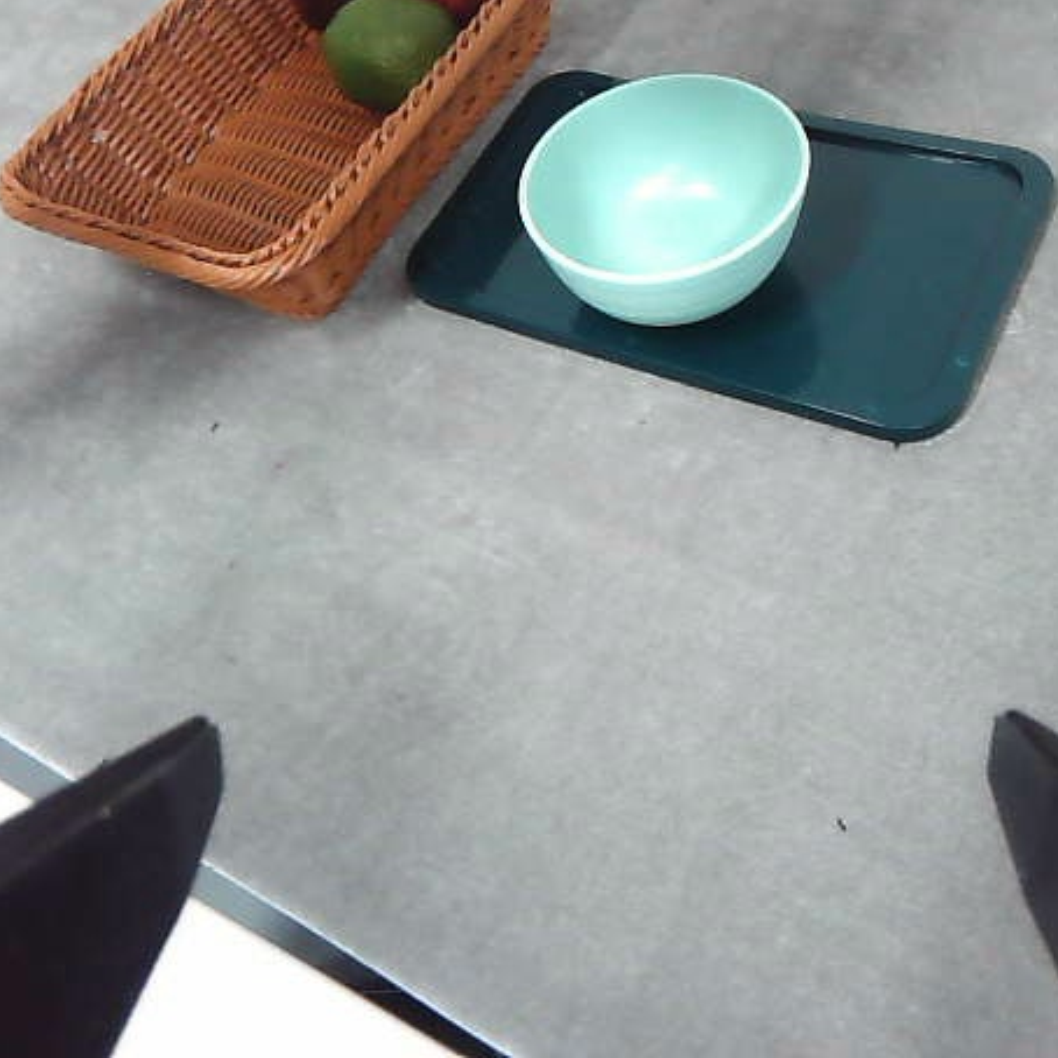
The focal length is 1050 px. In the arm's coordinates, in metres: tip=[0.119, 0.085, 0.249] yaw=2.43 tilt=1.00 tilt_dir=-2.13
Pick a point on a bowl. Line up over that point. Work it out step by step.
Bowl: pixel (660, 194)
Where the gripper would land: (787, 1048)
Error right in the image ≈ -0.022 m
Error up in the image ≈ 0.341 m
Image right, in the arm's axes = (cos(yaw), sin(yaw)) = (cos(2.43), sin(2.43)) = (-0.757, 0.653)
Image up, in the arm's axes = (-sin(yaw), cos(yaw)) = (-0.653, -0.757)
Move = error right * image right + error up * image up = -0.022 * (-0.757, 0.653) + 0.341 * (-0.653, -0.757) = (-0.206, -0.273) m
Target = tip + move = (0.119, 0.085) + (-0.206, -0.273) = (-0.087, -0.188) m
Distance to move = sqrt((-0.206)^2 + (-0.273)^2) = 0.342 m
Already lined up (within 0.02 m)? 0.342 >= 0.02, so no
